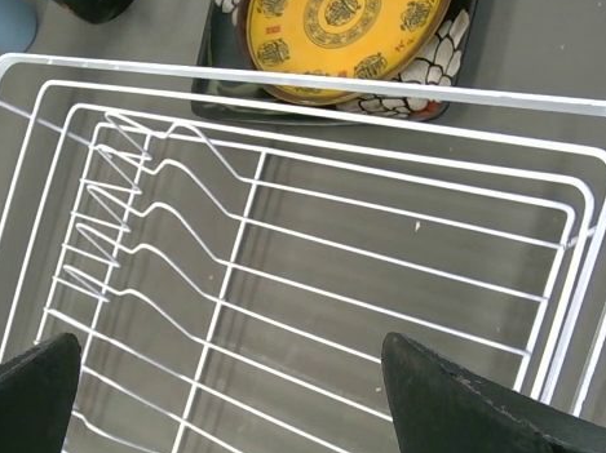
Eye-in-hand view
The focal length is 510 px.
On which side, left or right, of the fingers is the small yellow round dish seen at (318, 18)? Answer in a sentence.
I'd say right.
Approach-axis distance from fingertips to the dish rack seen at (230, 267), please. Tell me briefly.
Around 0.170 meters to go.
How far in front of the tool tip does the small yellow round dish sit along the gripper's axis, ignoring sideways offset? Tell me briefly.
Around 0.288 meters to go.
